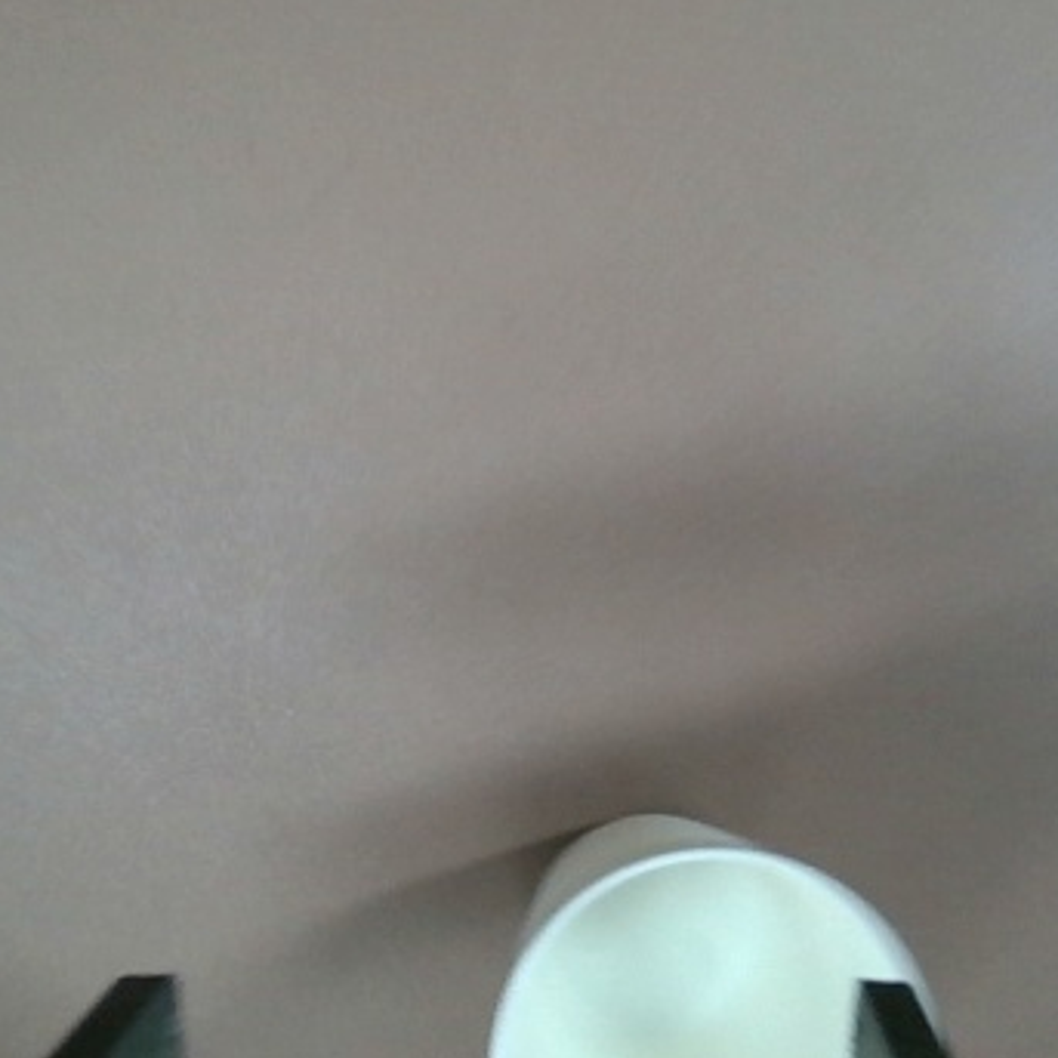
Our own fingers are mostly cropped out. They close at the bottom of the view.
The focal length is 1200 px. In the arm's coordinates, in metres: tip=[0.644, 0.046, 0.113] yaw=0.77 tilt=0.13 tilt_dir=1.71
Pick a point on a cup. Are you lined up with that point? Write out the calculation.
Cup: pixel (673, 1037)
Going straight down, the gripper lands at: (511, 964)
Offset right in the picture ≈ 0.037 m
Offset up in the picture ≈ -0.038 m
Picture right, in the arm's axes = (cos(yaw), sin(yaw)) = (cos(0.77), sin(0.77)) = (0.718, 0.696)
Picture up, in the arm's axes = (-sin(yaw), cos(yaw)) = (-0.696, 0.718)
Move = offset right × picture right + offset up × picture up = 0.037 × (0.718, 0.696) + (-0.038) × (-0.696, 0.718) = (0.053, -0.002) m
New position = tip + move = (0.644, 0.046) + (0.053, -0.002) = (0.697, 0.044) m
Distance to move = √(0.053² + (-0.002)²) = 0.053 m
Lined up (within 0.02 m)? 0.053 ≥ 0.02, so no
